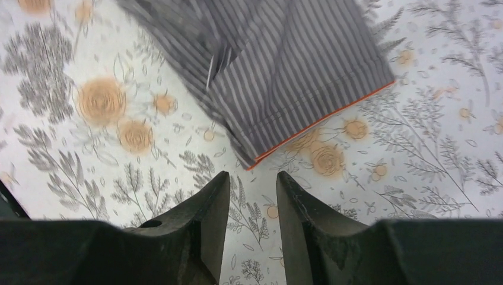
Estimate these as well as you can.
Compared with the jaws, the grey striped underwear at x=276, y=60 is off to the right.
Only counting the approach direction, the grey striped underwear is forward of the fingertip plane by 124 mm.
